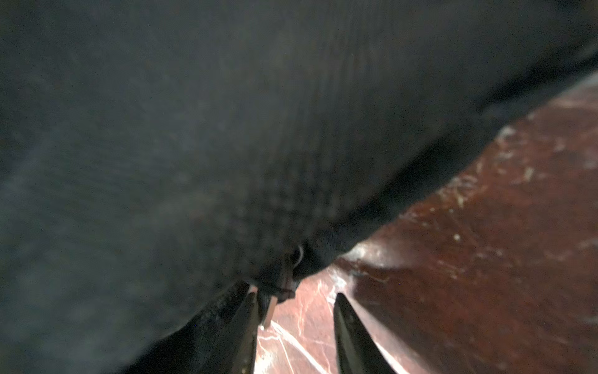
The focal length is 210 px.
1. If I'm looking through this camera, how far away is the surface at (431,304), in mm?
~78 millimetres
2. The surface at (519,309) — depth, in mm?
~61 millimetres
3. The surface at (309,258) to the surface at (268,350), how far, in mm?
~111 millimetres
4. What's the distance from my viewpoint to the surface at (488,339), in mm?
~68 millimetres
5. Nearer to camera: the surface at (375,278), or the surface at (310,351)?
the surface at (375,278)
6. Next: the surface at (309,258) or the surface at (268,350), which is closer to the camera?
the surface at (309,258)
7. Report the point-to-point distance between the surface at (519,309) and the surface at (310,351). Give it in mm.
~110 millimetres
